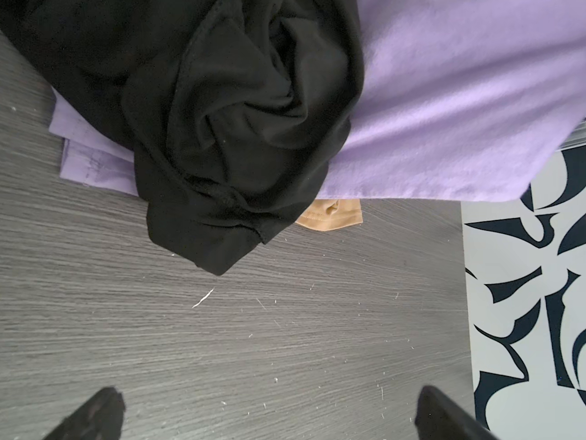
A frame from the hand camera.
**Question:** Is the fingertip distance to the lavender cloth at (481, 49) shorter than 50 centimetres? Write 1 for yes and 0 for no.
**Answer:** 1

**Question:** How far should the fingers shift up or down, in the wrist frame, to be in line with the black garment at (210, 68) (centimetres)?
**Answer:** 8.9 up

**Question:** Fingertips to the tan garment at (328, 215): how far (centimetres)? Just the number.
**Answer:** 29.8

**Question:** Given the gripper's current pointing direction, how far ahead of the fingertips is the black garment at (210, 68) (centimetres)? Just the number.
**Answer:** 11.8

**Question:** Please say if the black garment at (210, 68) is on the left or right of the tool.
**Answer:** left

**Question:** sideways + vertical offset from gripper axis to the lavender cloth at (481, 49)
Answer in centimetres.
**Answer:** 12.7 right; 9.8 up

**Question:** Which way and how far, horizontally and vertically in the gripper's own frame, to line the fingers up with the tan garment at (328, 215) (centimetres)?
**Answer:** 8.4 right; 6.0 down

